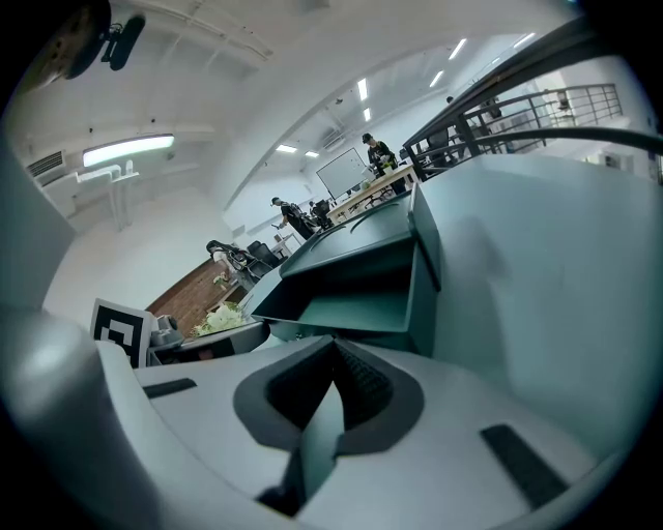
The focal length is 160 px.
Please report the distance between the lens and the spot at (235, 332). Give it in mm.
~135 mm

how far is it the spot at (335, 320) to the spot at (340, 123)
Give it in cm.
~677.6 cm

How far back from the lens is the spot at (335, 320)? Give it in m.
~0.193 m

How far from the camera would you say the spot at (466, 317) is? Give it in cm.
~9.9 cm

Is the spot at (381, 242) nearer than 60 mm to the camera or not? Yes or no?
no

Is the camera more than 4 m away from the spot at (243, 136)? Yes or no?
no

